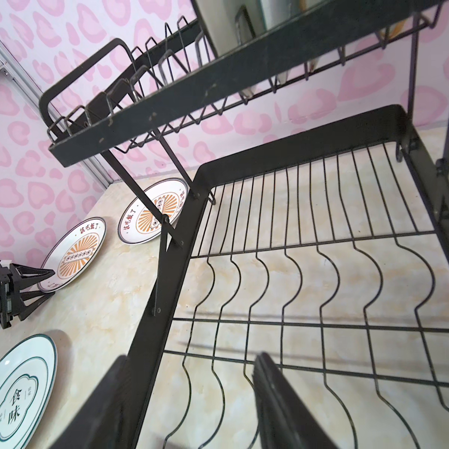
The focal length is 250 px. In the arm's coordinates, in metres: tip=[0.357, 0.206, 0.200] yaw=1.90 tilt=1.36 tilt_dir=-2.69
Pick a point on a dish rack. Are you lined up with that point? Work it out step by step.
Dish rack: at (220, 87)
Where the gripper would land if lowered straight down: below the picture
Error right in the picture ~ 0.048 m
Error up in the picture ~ 0.105 m
Picture right, in the arm's axes = (cos(yaw), sin(yaw)) = (cos(1.90), sin(1.90)) = (-0.323, 0.946)
Picture up, in the arm's axes = (-sin(yaw), cos(yaw)) = (-0.946, -0.323)
Move = error right * picture right + error up * picture up = 0.048 * (-0.323, 0.946) + 0.105 * (-0.946, -0.323) = (-0.115, 0.011) m
Target = tip + move = (0.357, 0.206) + (-0.115, 0.011) = (0.242, 0.217) m
Distance to move = sqrt((-0.115)**2 + 0.011**2) = 0.116 m
Lined up (within 0.02 m)? 0.116 >= 0.02, so no
